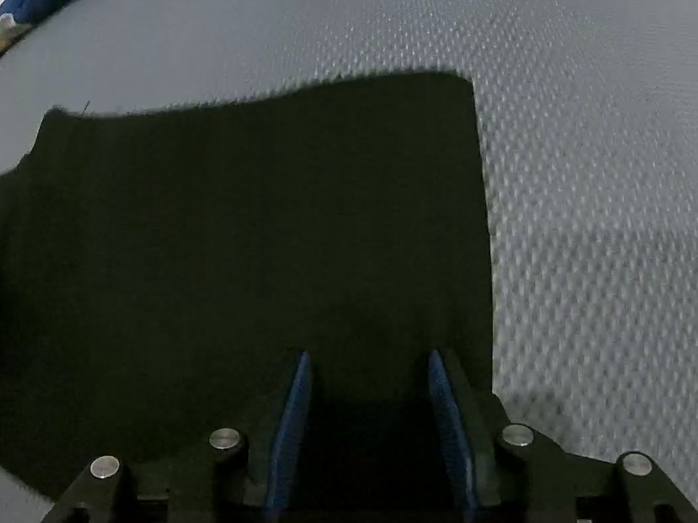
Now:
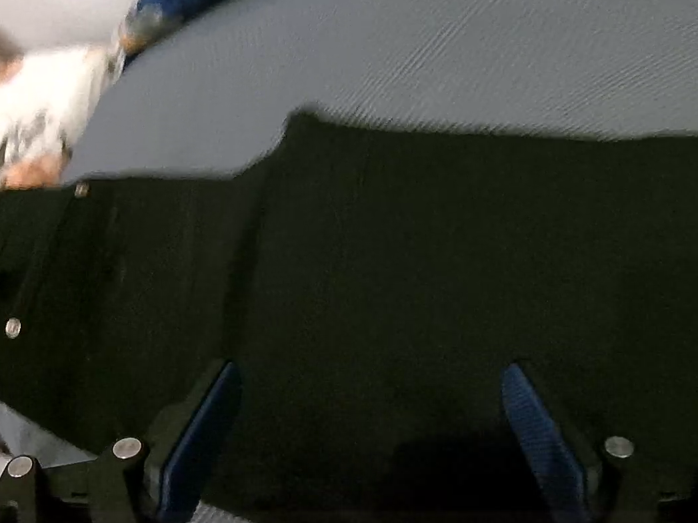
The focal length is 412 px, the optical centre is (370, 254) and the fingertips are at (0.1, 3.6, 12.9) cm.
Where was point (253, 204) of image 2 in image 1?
[15, 202]
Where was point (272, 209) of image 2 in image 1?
[25, 206]
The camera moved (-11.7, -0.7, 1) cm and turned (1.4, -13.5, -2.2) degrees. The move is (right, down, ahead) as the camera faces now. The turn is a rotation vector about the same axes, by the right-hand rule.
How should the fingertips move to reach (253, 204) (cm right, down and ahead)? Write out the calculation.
In image 1: (15, 202)
Lens distortion: too large to triangulate
Estimated depth ≈ 24.2 cm
Right of the camera ≈ -7.2 cm
Down from the camera ≈ -3.0 cm
Offset = (right, down, depth) - fingertips = (-7.2, -3.0, 24.2) - (0.1, 3.6, 12.9) = (-7.3, -6.6, 11.3) cm
Between the fingers? no
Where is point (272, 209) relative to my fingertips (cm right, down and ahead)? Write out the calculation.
In image 1: (25, 206)
Lens distortion: too large to triangulate
Estimated depth ≈ 23.7 cm
Right of the camera ≈ -5.8 cm
Down from the camera ≈ -2.6 cm
Offset = (right, down, depth) - fingertips = (-5.8, -2.6, 23.7) - (0.1, 3.6, 12.9) = (-5.9, -6.2, 10.8) cm
Between the fingers? no
